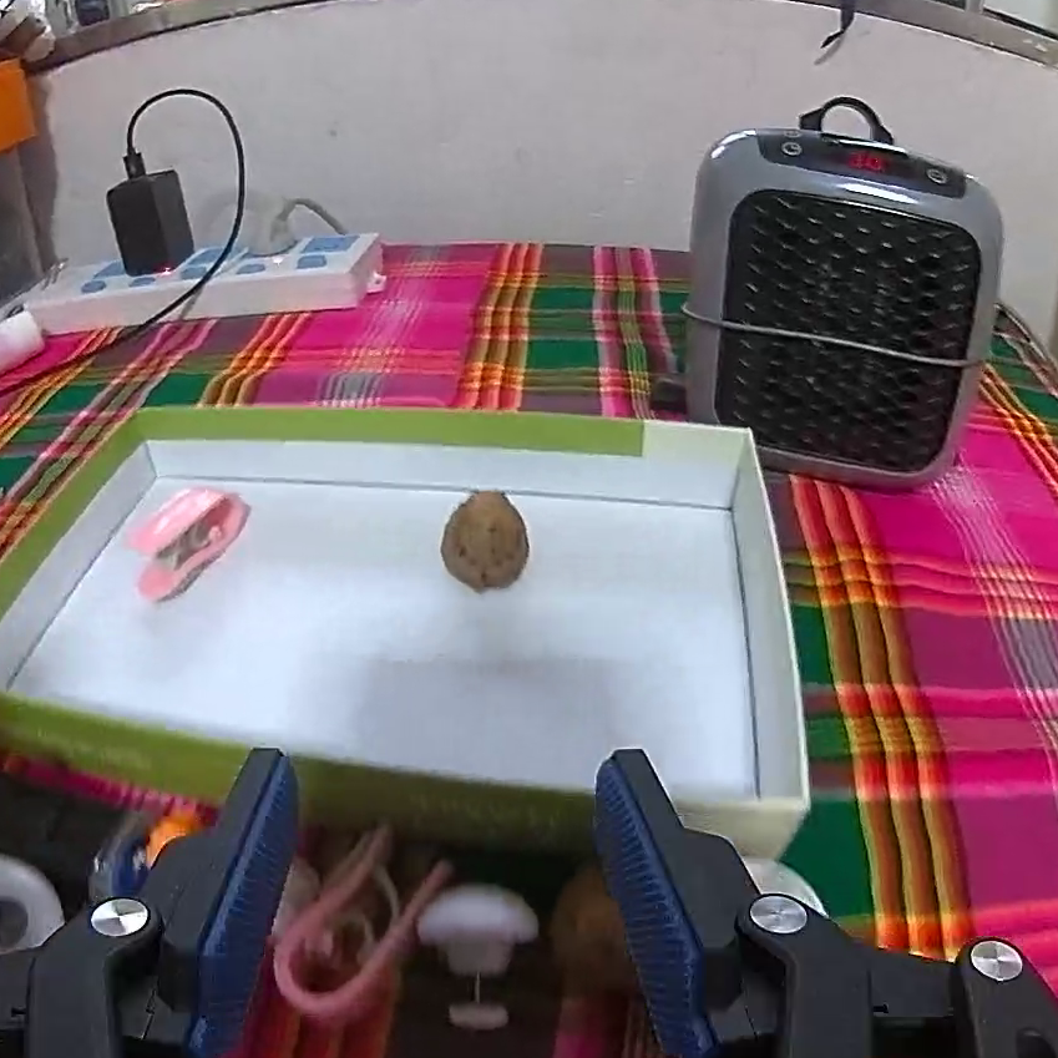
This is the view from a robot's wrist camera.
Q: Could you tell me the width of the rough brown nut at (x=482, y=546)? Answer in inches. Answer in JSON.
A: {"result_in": 1.1}
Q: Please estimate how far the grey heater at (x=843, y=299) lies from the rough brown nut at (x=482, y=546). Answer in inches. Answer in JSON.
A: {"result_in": 5.9}
